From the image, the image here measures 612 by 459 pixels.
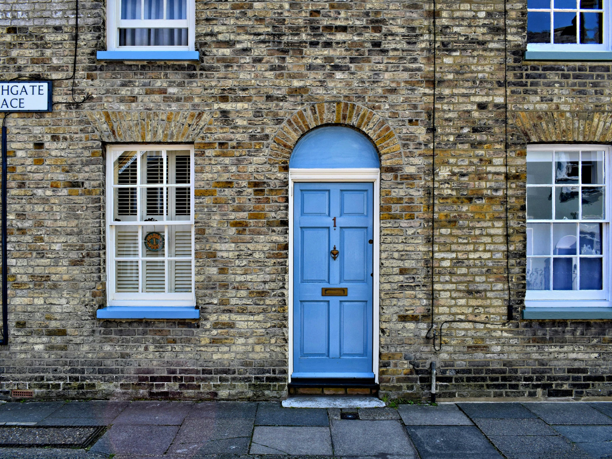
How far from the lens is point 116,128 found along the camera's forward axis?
16.3 feet

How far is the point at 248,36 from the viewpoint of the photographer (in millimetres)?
4960

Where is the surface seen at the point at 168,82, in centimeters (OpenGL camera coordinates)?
(-152, 162, -496)

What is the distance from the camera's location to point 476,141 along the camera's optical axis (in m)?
5.04

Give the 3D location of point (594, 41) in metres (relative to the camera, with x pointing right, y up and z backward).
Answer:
(3.34, 2.18, -5.33)

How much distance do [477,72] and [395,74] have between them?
91 centimetres

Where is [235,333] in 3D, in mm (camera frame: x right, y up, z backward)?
(-777, -1138, -4964)

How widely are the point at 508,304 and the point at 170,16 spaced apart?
5.03m

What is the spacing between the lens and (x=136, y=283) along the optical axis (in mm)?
5210

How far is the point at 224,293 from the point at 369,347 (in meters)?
1.75

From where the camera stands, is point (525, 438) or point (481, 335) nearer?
point (525, 438)

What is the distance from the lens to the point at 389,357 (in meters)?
4.99

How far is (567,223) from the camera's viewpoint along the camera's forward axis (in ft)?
17.3

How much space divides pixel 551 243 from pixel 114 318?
16.4ft

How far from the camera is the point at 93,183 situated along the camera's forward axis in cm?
498

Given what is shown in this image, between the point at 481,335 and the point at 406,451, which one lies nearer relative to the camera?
the point at 406,451

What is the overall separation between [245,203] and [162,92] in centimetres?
153

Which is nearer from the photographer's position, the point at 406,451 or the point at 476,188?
the point at 406,451

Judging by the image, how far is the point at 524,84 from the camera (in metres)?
5.06

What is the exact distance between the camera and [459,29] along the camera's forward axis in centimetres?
502

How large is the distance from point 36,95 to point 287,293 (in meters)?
3.54
